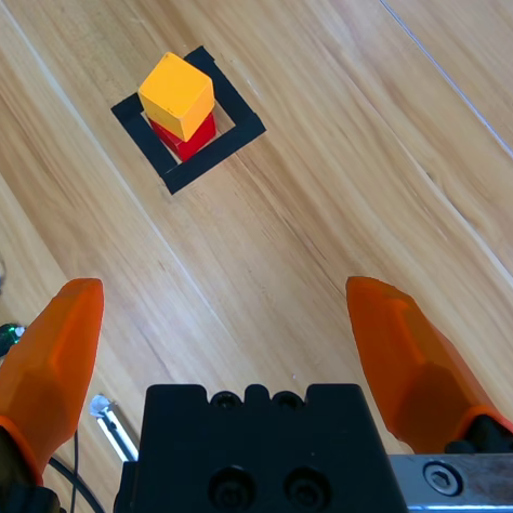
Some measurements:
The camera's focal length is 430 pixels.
Can I get the width of the yellow cube at (176, 94)?
A) 0.027 metres
B) 0.052 metres
Answer:
B)
Range to the red cube at (183, 148)?
A) 0.035 metres
B) 0.076 metres
C) 0.357 metres
D) 0.164 metres
Answer:
C)
Distance of the yellow cube at (176, 94) from the lens?
A) 1.159 metres
B) 0.591 metres
C) 0.302 metres
D) 0.154 metres
Answer:
C)
